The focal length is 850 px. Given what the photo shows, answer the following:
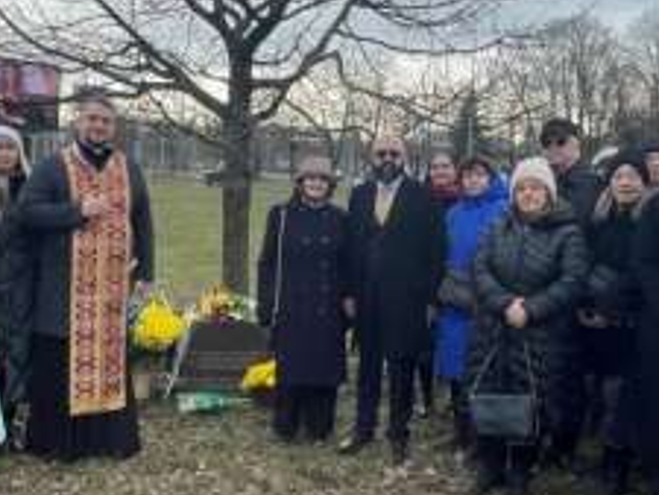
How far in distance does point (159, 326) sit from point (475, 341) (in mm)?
2466

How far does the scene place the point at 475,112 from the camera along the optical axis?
6247 mm

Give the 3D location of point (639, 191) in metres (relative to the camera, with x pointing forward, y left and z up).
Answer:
(4.68, -1.70, 0.31)

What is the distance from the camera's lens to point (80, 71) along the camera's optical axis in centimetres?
579

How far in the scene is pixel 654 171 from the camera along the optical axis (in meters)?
4.88

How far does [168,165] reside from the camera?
60.5 metres

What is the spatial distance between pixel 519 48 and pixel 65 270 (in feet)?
10.8

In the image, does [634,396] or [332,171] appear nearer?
[634,396]

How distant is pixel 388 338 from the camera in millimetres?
5164

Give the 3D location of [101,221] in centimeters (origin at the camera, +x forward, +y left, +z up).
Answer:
(489, 131, 16)

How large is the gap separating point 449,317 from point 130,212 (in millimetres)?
2080

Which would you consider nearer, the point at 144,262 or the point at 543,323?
the point at 543,323

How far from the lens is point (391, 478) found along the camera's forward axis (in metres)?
4.94

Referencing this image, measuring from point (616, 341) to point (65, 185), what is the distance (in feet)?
10.4

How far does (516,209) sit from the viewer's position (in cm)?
454

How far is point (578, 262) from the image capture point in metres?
4.35

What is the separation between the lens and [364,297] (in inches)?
208

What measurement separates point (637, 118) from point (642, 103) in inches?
268

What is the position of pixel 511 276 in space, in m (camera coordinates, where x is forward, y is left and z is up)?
(4.49, -0.95, -0.15)

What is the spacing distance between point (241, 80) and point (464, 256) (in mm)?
2057

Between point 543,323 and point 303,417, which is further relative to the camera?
point 303,417
